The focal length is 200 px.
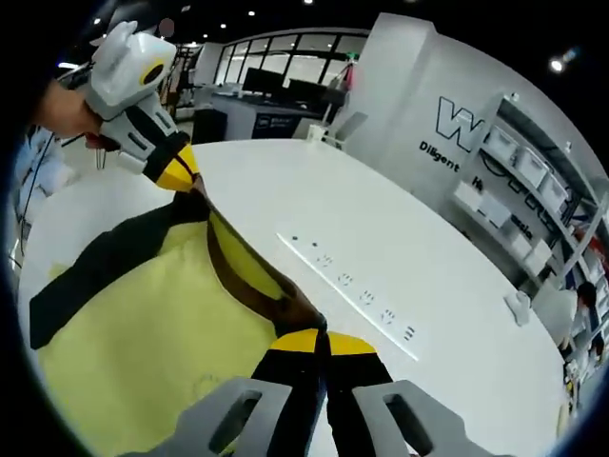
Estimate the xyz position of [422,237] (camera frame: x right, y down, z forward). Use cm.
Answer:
(27.5, -0.1, 47.0)

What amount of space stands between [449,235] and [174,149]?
2.349 feet

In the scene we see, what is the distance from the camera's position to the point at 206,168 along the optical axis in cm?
40.3

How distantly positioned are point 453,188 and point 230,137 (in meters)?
2.379

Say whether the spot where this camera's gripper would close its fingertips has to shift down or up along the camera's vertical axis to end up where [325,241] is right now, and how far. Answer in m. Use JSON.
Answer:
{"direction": "up", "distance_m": 0.050}

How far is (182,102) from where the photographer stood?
2.824 m

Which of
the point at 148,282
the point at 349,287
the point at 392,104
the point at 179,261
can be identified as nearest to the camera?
the point at 148,282

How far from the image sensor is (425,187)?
6.719 feet

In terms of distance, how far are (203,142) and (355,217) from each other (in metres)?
2.531

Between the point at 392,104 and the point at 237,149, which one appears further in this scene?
the point at 392,104

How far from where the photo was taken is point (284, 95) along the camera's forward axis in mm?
2379

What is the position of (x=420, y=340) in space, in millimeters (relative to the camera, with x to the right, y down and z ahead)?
(151, 148, 235)

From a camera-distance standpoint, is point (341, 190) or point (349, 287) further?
point (341, 190)

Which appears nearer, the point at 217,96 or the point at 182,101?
the point at 217,96

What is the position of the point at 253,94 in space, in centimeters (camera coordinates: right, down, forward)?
(-84.8, -195.7, 214.7)

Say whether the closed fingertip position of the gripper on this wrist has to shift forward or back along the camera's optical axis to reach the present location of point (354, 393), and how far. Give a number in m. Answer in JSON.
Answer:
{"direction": "back", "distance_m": 0.078}

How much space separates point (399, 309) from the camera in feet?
0.885

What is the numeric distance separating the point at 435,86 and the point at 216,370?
2.718 meters

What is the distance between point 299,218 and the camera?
361mm

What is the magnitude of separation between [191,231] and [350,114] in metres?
2.423

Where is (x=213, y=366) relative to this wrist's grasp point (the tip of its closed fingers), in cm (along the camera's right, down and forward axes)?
(-10.5, 6.3, 1.3)

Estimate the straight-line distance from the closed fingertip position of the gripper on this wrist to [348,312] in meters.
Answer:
0.126

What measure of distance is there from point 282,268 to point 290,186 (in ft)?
0.790

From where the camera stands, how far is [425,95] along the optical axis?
5.309 feet

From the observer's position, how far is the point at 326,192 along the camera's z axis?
47.5 centimetres

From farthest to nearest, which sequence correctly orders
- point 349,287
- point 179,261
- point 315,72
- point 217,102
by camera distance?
point 315,72 → point 217,102 → point 349,287 → point 179,261

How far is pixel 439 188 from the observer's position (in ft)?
6.397
